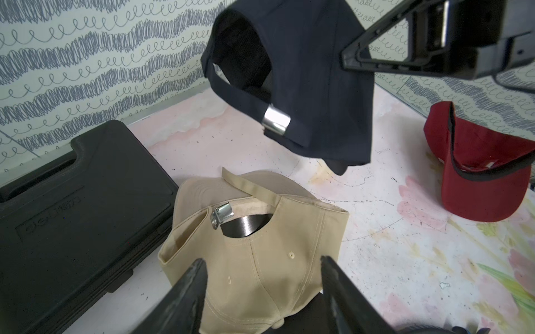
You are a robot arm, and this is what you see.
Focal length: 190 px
Prompt: Is the claim 'the shiny metal buckle is nearer the camera than the beige cap seen at [304, 231]' false?
Response: No

Prompt: Looking from the camera, where would a wedge on the shiny metal buckle stop it from drifting sideways into the red cap seen at [477, 173], left or right?
Response: Right

Prompt: If someone wrongly assumed the red cap seen at [477, 173] and the navy cap seen at [318, 72] were equally far from the camera, would they underestimate or overestimate how big the navy cap seen at [318, 72] is compared with the red cap seen at [477, 173]?
Response: Overestimate

Prompt: Is the x-value of the shiny metal buckle larger than that of the red cap seen at [477, 173] in the image?
Response: No

Prompt: A robot ignoring depth compares the image sizes of the beige cap seen at [304, 231] and the shiny metal buckle. Would it overestimate or underestimate the true size of the shiny metal buckle relative to the beige cap seen at [304, 231]?
Response: Overestimate

Prompt: Looking from the bottom of the picture upward, is the red cap seen at [477, 173] seen earlier than the navy cap seen at [318, 72]?
Response: Yes

